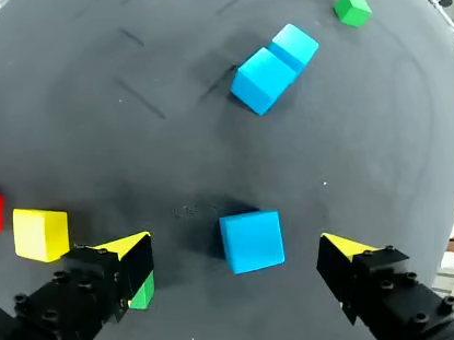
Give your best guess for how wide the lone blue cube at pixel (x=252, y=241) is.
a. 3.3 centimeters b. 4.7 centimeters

a

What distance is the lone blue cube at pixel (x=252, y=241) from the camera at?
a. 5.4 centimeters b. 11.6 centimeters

b

